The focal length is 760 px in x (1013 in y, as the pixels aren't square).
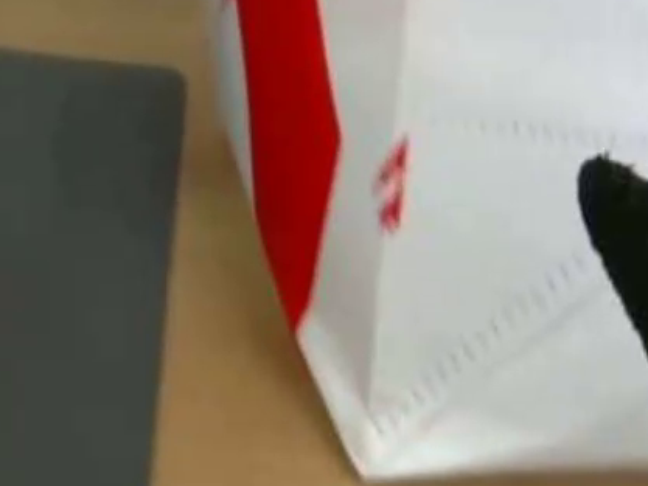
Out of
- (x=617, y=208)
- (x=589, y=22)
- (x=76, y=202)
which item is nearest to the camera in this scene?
(x=617, y=208)

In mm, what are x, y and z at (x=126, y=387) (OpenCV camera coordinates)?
(-69, 38, 260)

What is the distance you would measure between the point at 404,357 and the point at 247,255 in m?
0.12

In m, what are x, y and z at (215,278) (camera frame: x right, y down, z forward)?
(-0.048, 0.012, 0.328)

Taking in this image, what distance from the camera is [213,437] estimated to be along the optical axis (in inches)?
9.91

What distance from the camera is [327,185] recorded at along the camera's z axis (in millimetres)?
246

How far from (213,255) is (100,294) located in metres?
0.06

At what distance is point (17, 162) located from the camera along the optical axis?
1.257 feet

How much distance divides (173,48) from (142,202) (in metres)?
0.24

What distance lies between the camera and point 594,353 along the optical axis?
248mm

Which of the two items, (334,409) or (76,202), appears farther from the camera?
(76,202)

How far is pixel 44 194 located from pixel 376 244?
19.9cm

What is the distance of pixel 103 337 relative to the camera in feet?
0.92

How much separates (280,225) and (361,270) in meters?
0.04

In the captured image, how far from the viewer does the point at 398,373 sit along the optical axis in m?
0.24

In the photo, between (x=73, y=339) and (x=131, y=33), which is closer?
(x=73, y=339)

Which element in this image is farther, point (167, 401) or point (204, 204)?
point (204, 204)

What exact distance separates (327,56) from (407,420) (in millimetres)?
89

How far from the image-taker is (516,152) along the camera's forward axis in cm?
23.0

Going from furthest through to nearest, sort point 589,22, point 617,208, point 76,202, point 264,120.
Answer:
point 76,202
point 264,120
point 589,22
point 617,208

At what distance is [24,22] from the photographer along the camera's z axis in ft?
1.91

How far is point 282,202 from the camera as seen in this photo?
266mm

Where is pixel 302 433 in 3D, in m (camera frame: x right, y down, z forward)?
(-0.008, 0.048, 0.260)
